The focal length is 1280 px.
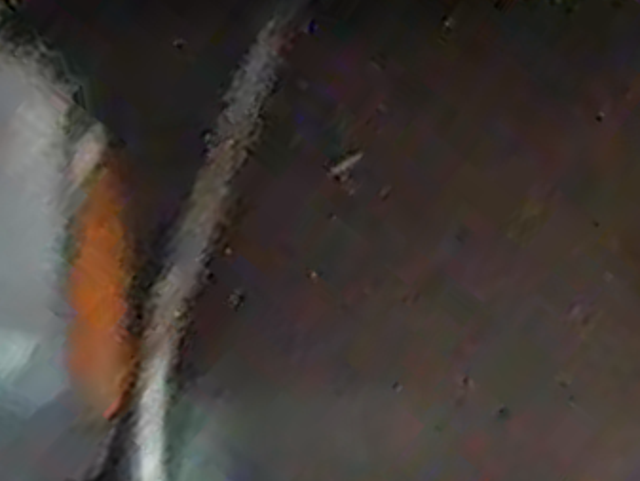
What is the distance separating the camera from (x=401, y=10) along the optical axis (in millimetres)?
820

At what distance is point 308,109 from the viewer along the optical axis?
81.7 cm

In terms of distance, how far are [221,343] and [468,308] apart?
158 mm

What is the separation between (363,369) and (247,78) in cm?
19.5

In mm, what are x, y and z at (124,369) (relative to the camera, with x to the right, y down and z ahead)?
(-115, 76, 750)

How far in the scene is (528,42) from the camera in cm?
81.9

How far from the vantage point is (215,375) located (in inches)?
30.17

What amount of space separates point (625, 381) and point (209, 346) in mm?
261

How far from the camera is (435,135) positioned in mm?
823

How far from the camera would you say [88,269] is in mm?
756

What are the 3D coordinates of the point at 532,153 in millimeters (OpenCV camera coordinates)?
(135, -55, 820)

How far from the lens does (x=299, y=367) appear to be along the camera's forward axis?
0.78m

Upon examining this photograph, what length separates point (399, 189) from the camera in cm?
81.9

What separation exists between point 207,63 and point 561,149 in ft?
0.75

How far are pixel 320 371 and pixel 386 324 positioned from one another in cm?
5.3

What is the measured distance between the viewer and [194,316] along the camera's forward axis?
2.545ft

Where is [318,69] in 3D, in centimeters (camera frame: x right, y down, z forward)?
(-0.1, -10.6, 81.9)

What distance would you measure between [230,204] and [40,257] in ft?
0.59
